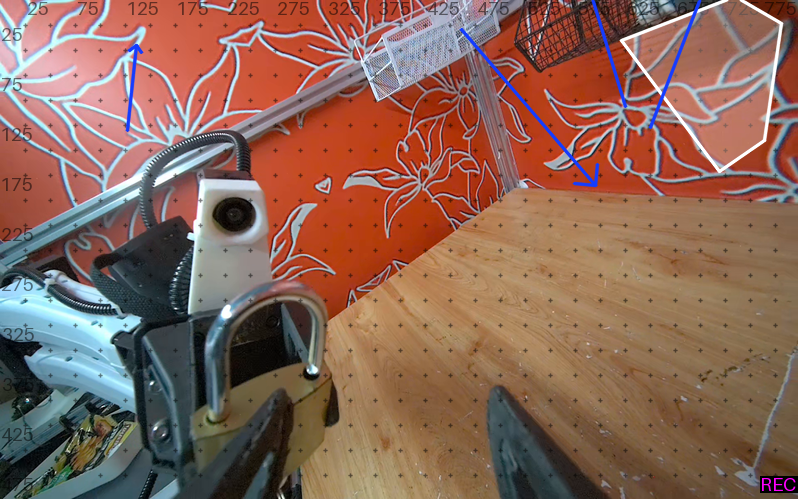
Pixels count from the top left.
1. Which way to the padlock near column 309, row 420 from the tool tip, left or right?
left
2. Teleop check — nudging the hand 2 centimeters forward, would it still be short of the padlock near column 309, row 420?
no
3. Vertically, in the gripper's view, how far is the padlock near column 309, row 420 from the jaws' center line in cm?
2.3 centimeters down
